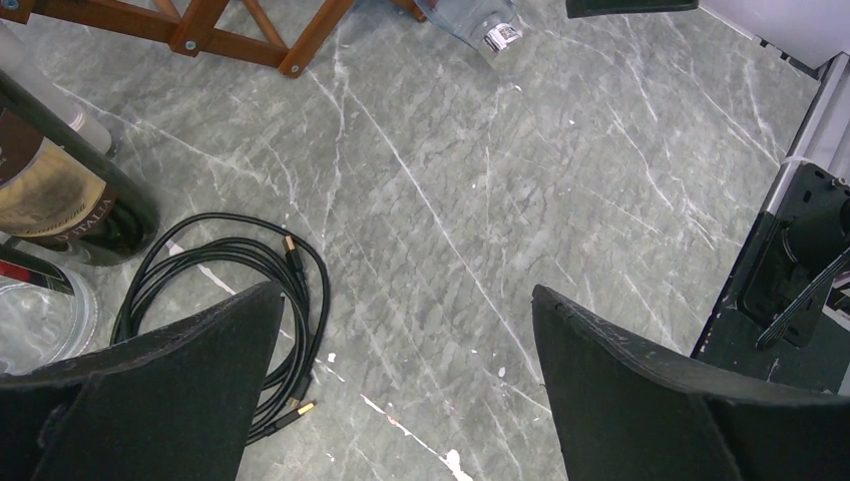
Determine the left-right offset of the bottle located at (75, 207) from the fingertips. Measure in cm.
21.4cm to the left.
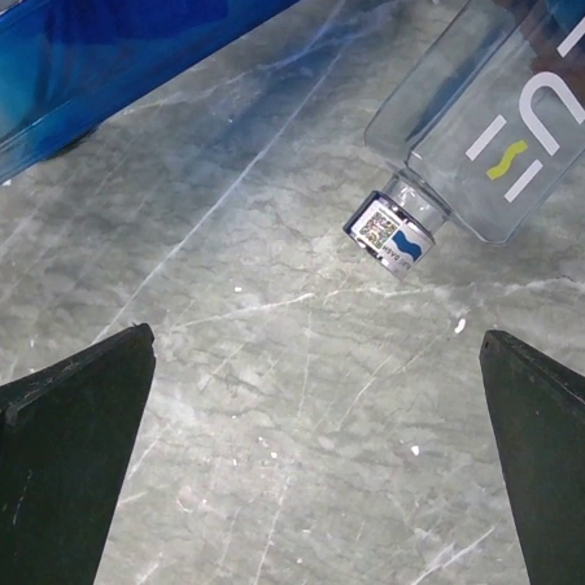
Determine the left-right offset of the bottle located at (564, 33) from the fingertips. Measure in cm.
8.5cm to the right.
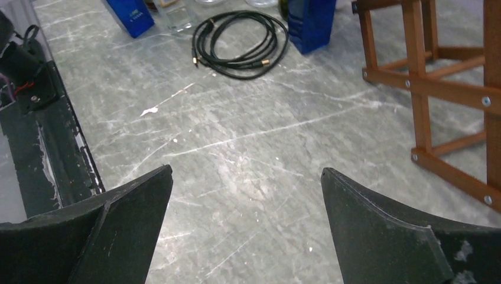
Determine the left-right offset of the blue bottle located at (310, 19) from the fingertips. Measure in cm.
9.4cm to the right.
